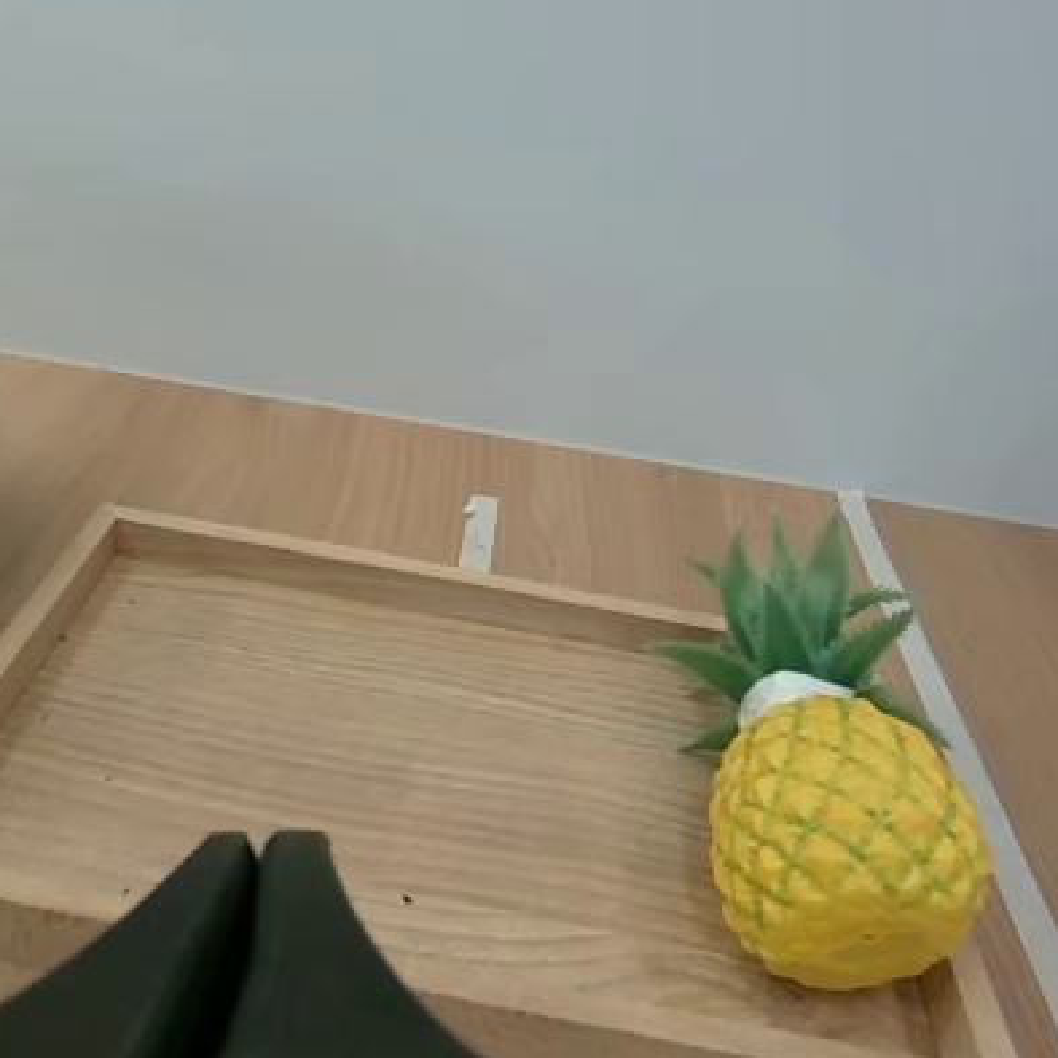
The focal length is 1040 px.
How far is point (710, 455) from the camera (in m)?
0.47
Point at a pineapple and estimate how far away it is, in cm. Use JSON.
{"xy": [849, 855], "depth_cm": 21.5}
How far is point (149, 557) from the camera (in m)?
0.36
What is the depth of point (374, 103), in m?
0.41
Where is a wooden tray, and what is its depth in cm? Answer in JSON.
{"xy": [194, 680], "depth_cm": 31.2}
